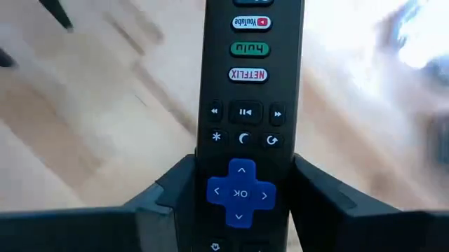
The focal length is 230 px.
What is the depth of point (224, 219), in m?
0.089
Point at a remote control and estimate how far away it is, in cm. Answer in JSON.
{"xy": [253, 27], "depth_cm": 8.9}
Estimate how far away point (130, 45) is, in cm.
19.9
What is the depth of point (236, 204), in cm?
8.9
